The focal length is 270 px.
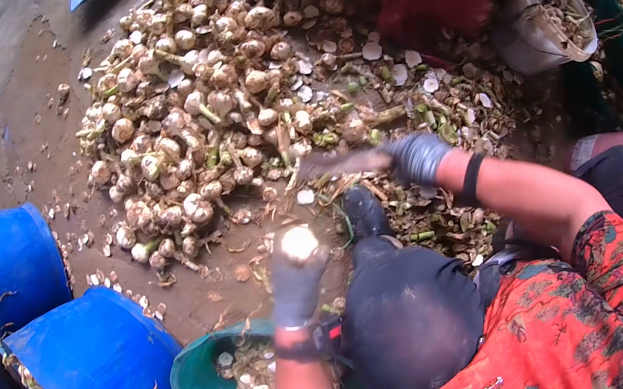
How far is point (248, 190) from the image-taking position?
0.613m

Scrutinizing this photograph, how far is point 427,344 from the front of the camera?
0.163 meters

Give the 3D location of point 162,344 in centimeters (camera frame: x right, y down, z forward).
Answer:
(-43.3, 43.5, 60.4)

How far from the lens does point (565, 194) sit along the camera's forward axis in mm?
216

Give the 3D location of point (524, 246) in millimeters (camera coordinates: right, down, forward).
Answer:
(369, 91, 353)

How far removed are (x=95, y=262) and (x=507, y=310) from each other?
1.062 m

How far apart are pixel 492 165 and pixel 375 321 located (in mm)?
265

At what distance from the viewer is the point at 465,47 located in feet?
1.792

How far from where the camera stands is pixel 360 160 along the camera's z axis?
437 millimetres

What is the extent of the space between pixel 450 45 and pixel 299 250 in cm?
61.3

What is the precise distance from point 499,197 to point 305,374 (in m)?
0.355

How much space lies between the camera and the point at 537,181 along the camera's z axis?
0.826 ft

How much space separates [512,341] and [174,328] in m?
0.825

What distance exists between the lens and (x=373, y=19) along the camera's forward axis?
1.737 feet

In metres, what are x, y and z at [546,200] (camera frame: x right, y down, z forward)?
(0.291, 0.008, 0.239)

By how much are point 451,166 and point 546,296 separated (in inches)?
9.34

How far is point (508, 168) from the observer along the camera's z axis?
28.7 cm

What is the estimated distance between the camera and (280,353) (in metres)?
0.321
